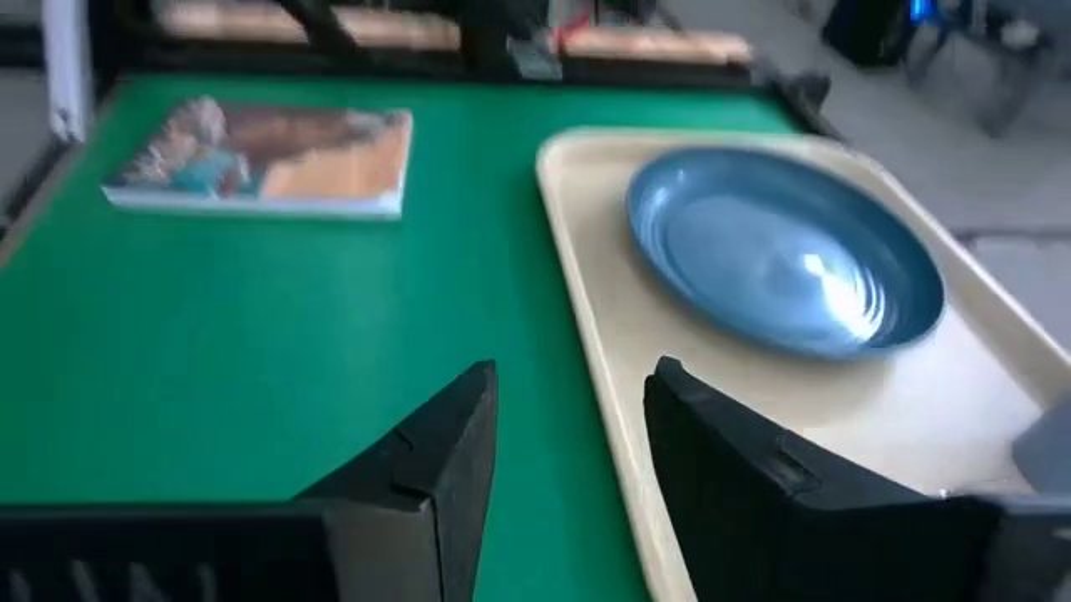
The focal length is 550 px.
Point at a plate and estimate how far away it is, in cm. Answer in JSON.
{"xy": [785, 251], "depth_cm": 45.7}
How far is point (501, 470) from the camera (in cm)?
30.4
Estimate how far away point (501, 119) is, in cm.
55.9
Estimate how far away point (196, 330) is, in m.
0.344
